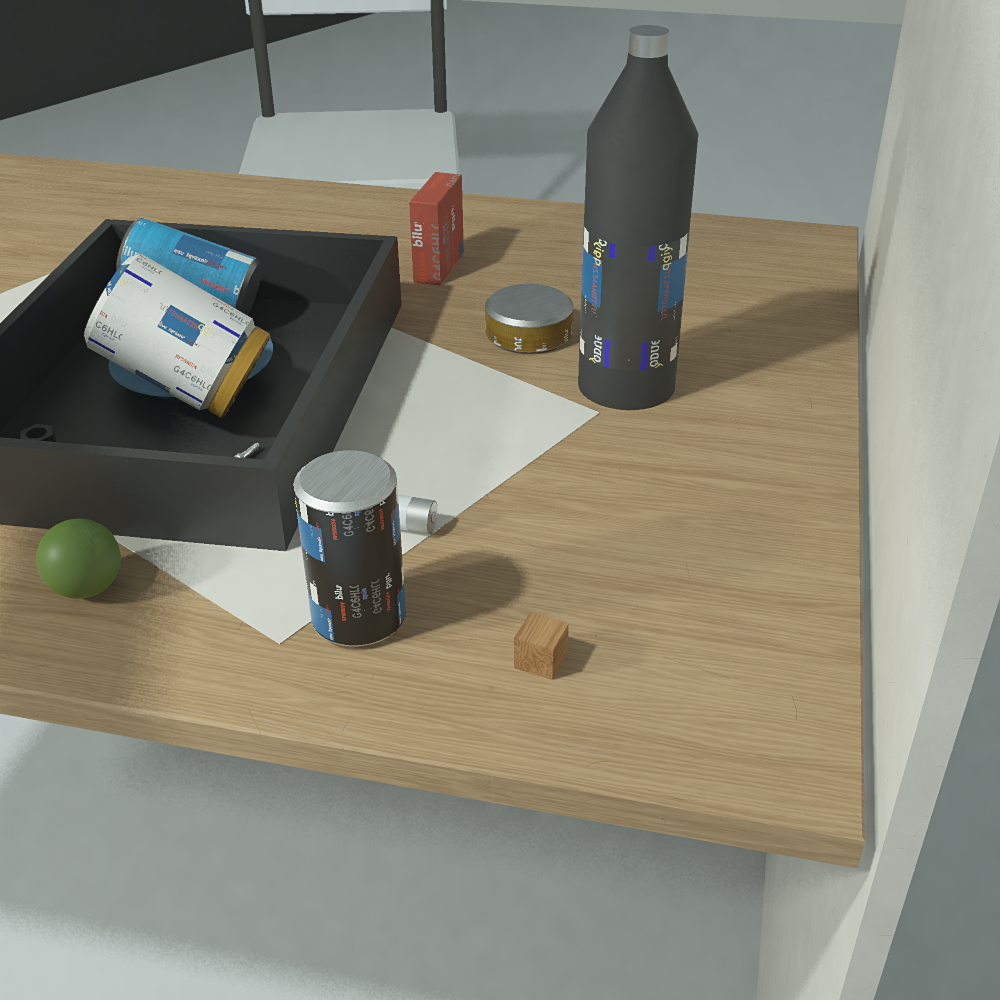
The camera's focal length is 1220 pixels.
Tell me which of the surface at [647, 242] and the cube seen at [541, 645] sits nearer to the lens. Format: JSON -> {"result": "cube seen at [541, 645]"}
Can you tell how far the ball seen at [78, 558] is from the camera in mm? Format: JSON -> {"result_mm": 837}
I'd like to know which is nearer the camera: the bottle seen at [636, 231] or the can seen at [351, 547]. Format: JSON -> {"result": "can"}
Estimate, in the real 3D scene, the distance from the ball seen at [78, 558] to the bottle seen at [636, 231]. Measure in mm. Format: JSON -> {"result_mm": 492}
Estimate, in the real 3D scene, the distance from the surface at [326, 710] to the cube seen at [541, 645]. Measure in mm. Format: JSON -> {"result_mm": 145}
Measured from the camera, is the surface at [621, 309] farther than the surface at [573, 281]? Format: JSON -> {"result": false}
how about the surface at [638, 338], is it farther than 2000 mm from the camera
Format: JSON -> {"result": false}
